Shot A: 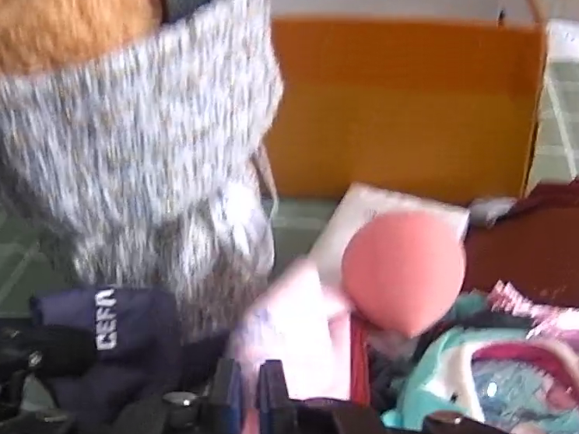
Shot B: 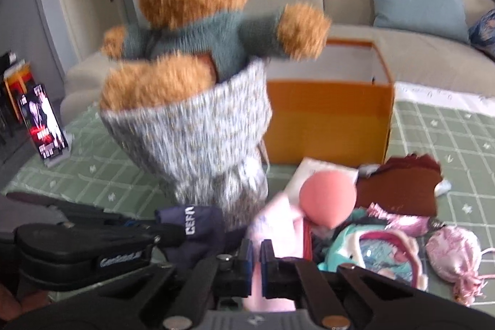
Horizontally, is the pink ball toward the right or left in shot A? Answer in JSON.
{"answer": "right"}
